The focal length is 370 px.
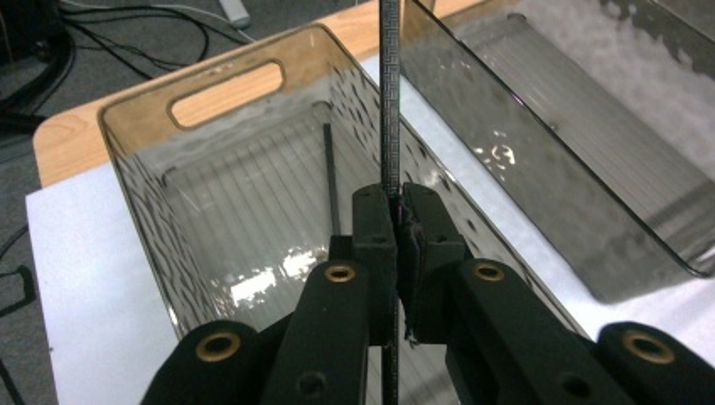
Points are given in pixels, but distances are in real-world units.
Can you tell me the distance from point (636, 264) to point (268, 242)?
22.4cm

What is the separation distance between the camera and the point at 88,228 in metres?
0.265

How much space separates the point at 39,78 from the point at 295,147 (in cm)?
130.0

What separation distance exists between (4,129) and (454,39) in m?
1.303

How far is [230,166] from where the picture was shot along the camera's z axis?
0.286 m

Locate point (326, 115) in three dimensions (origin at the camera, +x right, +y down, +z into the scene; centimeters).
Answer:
(-2.6, -7.3, 30.7)

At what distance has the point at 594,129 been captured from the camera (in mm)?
306

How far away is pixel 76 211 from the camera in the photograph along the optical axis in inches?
10.68

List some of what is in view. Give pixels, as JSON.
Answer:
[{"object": "black chopstick", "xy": [388, 93]}]

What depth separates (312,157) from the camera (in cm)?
28.9

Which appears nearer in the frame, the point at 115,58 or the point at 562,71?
the point at 562,71

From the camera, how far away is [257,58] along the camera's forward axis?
0.808 ft

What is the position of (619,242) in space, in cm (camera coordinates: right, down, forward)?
(14.7, 2.2, 20.4)

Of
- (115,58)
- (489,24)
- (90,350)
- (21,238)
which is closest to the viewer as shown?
(90,350)

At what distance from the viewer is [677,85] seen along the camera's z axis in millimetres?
278

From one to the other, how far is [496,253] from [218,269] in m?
0.179

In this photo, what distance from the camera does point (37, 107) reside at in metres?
1.109

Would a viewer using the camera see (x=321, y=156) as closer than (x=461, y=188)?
No
